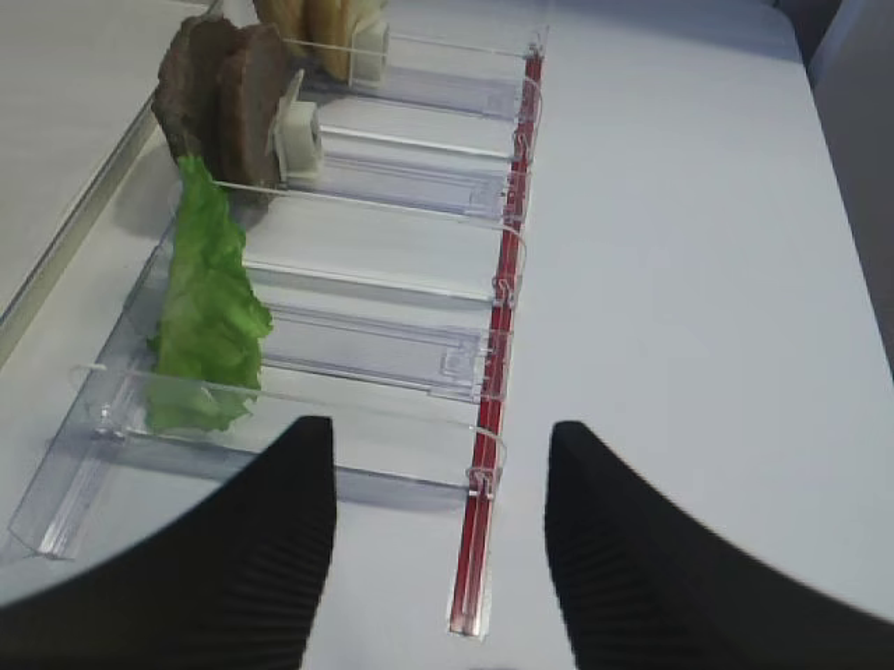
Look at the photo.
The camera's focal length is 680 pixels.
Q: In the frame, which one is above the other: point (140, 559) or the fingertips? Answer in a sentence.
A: The fingertips appear above point (140, 559) in the frame.
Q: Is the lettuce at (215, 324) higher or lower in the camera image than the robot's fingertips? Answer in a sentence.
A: The lettuce at (215, 324) is higher in the camera image.
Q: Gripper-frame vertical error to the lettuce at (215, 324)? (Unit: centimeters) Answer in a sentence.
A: In the gripper's own frame, the vertical correction needed to align with the lettuce at (215, 324) is 3.4 cm down.
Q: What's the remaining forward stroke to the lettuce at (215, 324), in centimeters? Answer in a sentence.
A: The axial distance from the jaws to the lettuce at (215, 324) is 14.4 cm.
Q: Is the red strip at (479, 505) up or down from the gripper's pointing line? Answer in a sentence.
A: For pointing at the red strip at (479, 505), the required vertical shift in the end effector's frame is down.
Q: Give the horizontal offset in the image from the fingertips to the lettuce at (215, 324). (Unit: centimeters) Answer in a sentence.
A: The side-to-side move that centers the gripper on the lettuce at (215, 324) is 9.1 cm to the left.
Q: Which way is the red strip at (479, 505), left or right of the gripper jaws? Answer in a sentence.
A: To bring the tool in line with the red strip at (479, 505), nudge it right.
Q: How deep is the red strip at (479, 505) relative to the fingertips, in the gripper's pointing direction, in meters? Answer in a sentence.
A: The approach-axis offset between the TCP and the red strip at (479, 505) is 0.141 m.
